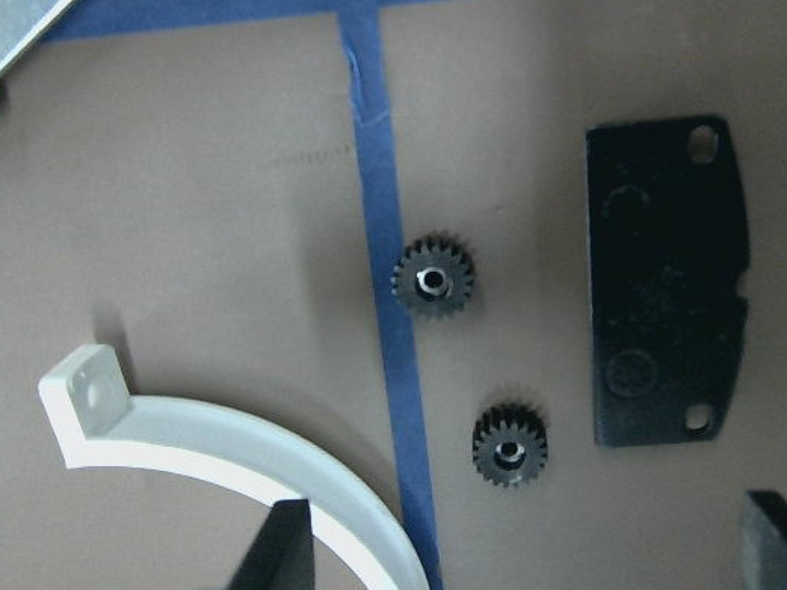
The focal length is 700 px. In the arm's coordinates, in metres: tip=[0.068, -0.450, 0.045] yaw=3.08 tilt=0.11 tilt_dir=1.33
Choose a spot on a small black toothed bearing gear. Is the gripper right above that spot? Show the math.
Small black toothed bearing gear: at (434, 278)
Spot straight below the gripper: (513, 431)
Gap right in the image ≈ -0.021 m
Gap up in the image ≈ 0.046 m
Image right, in the arm's axes = (cos(yaw), sin(yaw)) = (cos(3.08), sin(3.08)) = (-0.998, 0.062)
Image up, in the arm's axes = (-sin(yaw), cos(yaw)) = (-0.062, -0.998)
Move = gap right · image right + gap up · image up = -0.021 · (-0.998, 0.062) + 0.046 · (-0.062, -0.998) = (0.018, -0.047) m
New position = tip + move = (0.068, -0.450) + (0.018, -0.047) = (0.086, -0.497) m
Distance to move = √(0.018² + (-0.047)²) = 0.050 m
Lined up (within 0.02 m)? 0.050 ≥ 0.02, so no
